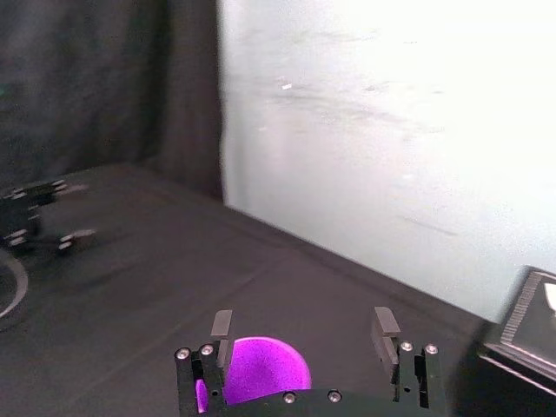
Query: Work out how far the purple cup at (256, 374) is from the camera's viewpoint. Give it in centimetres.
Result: Looks like 23 centimetres.
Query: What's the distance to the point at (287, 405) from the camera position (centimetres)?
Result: 11 centimetres from the camera.
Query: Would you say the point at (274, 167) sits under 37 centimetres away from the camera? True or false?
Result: false
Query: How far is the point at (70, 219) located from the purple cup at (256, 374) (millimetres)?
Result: Best guess: 505 millimetres.
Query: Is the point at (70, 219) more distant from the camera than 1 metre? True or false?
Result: false
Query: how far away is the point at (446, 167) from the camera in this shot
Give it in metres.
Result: Looks like 0.60 metres.
